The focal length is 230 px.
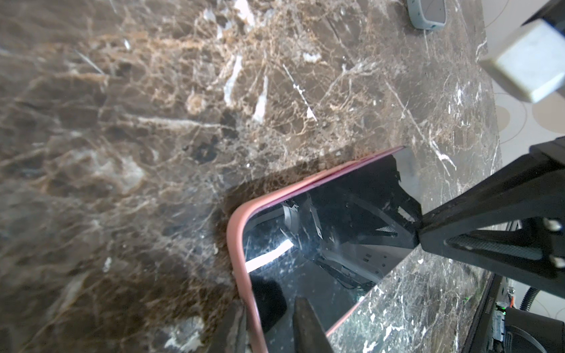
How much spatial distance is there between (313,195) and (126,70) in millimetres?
88

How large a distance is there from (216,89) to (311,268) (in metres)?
0.087

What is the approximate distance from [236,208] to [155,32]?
0.071 metres

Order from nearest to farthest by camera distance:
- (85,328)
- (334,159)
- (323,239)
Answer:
(85,328)
(323,239)
(334,159)

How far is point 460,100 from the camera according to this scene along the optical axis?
0.315 meters

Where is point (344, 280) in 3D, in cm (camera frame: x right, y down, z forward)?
(3.3, 5.2, 12.1)

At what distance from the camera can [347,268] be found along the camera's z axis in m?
0.123

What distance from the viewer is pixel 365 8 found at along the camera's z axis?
0.179 m

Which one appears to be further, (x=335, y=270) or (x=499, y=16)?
(x=499, y=16)

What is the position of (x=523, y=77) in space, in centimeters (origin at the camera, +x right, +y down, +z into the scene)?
(11.5, -4.4, 11.7)

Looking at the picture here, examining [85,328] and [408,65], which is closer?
[85,328]

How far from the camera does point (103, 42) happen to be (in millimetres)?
73

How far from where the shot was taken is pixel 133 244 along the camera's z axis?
73 mm

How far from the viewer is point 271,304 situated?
9.1 cm

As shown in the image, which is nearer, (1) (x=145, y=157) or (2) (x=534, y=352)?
(1) (x=145, y=157)

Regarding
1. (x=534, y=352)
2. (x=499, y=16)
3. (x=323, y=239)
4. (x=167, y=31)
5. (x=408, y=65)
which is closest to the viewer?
(x=167, y=31)

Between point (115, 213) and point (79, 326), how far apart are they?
0.033m

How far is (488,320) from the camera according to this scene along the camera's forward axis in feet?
1.001

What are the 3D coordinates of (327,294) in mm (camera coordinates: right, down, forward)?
(22, 56, 112)

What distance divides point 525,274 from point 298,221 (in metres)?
0.147

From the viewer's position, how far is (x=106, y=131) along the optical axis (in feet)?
0.234

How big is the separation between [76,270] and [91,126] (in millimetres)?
42

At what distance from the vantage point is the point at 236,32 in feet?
0.346
